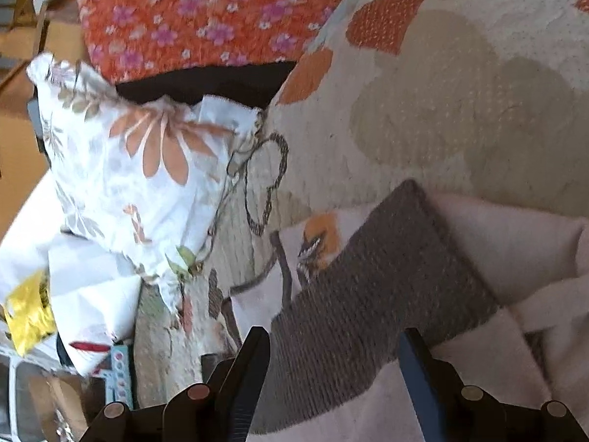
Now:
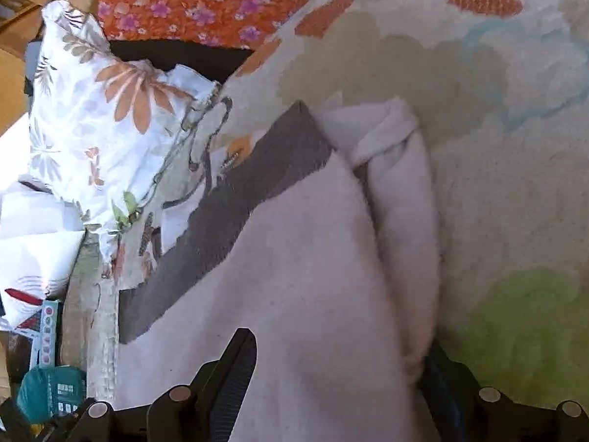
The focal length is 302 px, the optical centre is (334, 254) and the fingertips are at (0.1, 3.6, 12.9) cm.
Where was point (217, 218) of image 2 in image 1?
[320, 342]
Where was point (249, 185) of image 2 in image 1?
[361, 311]
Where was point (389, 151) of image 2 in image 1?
[577, 319]
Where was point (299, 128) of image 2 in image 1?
[421, 234]
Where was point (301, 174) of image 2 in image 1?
[446, 325]
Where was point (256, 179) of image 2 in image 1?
[368, 303]
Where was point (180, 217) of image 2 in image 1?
[257, 309]
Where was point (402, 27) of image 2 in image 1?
[524, 46]
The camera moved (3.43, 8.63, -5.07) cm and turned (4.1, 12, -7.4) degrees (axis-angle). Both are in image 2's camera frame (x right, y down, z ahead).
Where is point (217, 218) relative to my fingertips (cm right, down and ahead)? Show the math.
In image 1: (320, 342)
Lens distortion: small
Corrected for the turn = (320, 342) rotated by (-4.1, -12, 7.4) degrees = (240, 363)
Shift in y = 363 - 218 = 145 px
Pixels from centre = 363 - 254 = 109 px
Depth = (focal length * move down - pixels from centre * move ahead) / shift = (302 * 8.63 - 109 * (-5.07)) / 145 = (2606.26 - (-552.63)) / 145 = 3158.89 / 145 = 21.8 cm
Right of the camera: about -8.9 cm
Down from the camera: about -2.7 cm
Offset = (right, down, depth) - fingertips = (-8.9, -2.7, 21.8) - (0.1, 3.6, 12.9) = (-9.0, -6.3, 8.9) cm
Would closing now pinch that exact spot? no
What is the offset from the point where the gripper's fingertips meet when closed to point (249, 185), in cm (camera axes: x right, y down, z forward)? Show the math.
In image 1: (361, 311)
Lens distortion: small
Corrected for the turn = (361, 311) rotated by (-4.1, -12, 7.4) degrees = (288, 333)
Shift in y = 333 - 185 = 148 px
Pixels from centre = 333 - 254 = 79 px
Depth = (focal length * move down - pixels from centre * move ahead) / shift = (302 * 8.63 - 79 * (-5.07)) / 148 = (2606.26 - (-400.53)) / 148 = 3006.79 / 148 = 20.3 cm
Right of the camera: about -5.9 cm
Down from the camera: about -4.8 cm
Offset = (right, down, depth) - fingertips = (-5.9, -4.8, 20.3) - (0.1, 3.6, 12.9) = (-6.0, -8.4, 7.4) cm
Would closing now pinch that exact spot? no
